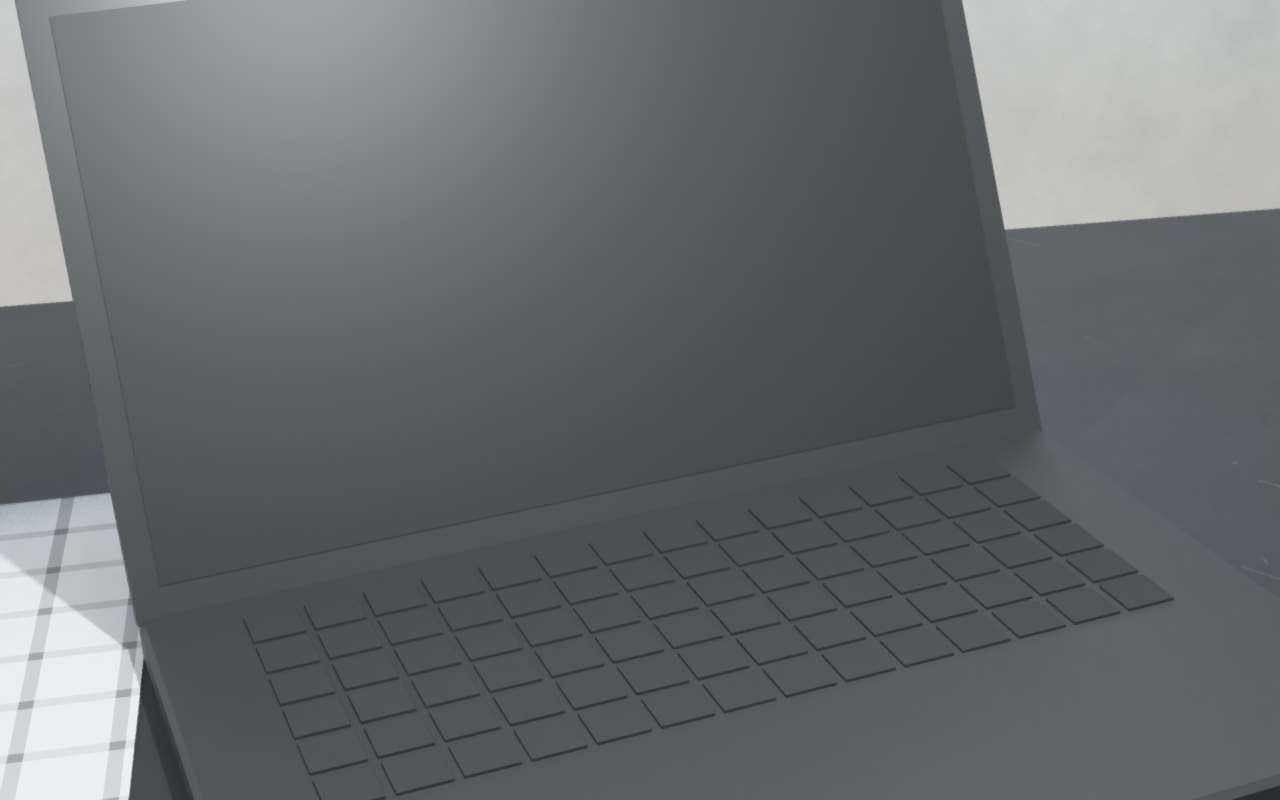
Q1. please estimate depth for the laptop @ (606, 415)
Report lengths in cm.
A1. Around 67.7 cm

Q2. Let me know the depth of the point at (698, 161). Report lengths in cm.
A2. Around 69.2 cm

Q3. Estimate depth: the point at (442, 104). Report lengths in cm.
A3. Around 66.4 cm

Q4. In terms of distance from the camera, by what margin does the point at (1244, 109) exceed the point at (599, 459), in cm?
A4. Around 38.9 cm

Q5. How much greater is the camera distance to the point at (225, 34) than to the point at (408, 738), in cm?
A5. Around 8.4 cm

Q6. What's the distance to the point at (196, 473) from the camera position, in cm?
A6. Around 63.4 cm

